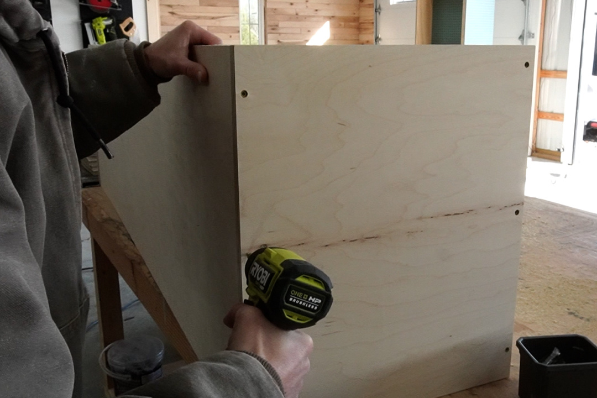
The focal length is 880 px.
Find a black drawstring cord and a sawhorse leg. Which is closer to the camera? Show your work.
Black drawstring cord: at (65, 95), depth ~ 125.3 cm
Sawhorse leg: at (106, 304), depth ~ 234.5 cm
Depths: 125.3 < 234.5
Answer: black drawstring cord
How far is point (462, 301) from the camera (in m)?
1.433
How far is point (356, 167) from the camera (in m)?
1.304
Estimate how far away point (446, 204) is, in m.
1.381
